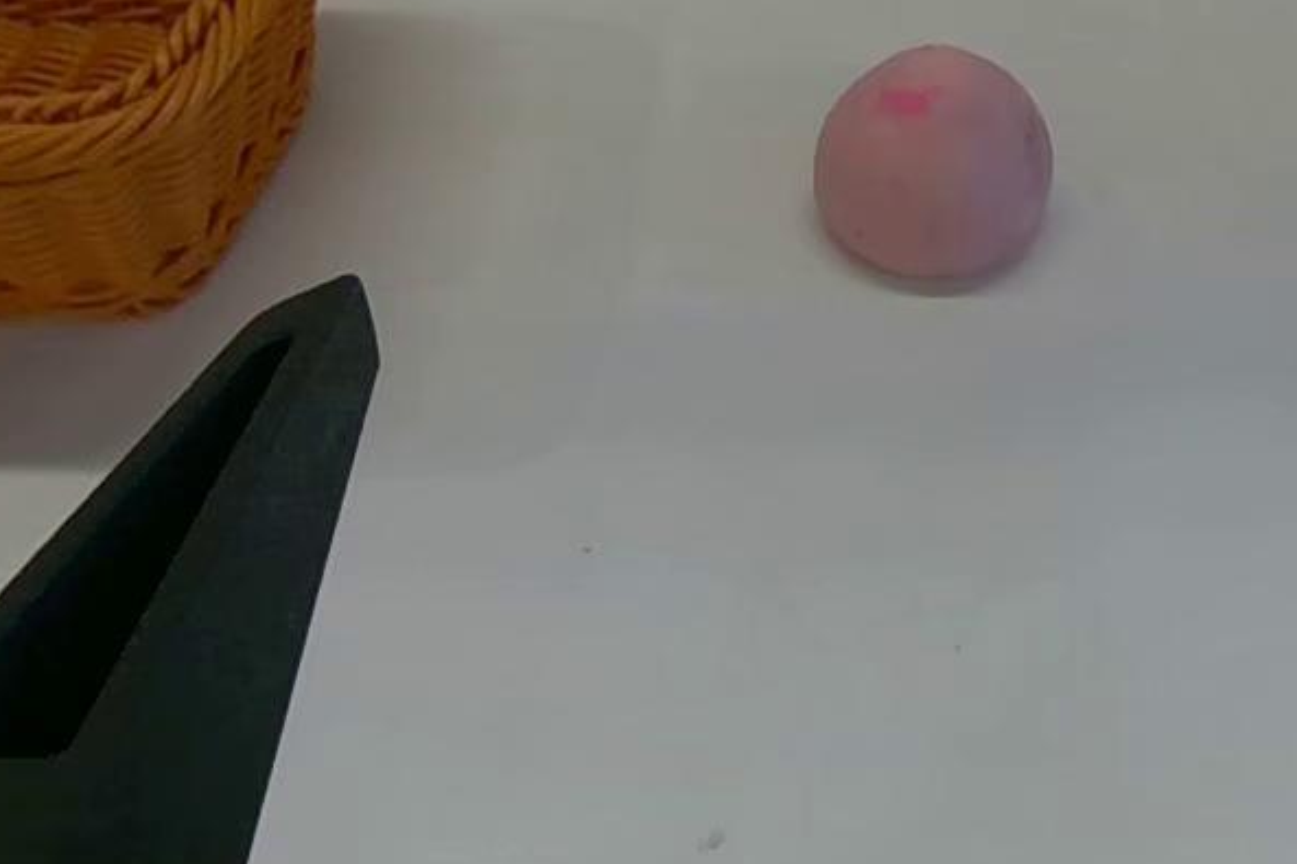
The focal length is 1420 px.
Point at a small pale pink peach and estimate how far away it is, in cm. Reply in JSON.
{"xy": [932, 165], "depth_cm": 35.7}
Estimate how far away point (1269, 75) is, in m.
0.454
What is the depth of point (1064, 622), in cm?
30.5
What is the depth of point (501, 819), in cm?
27.3
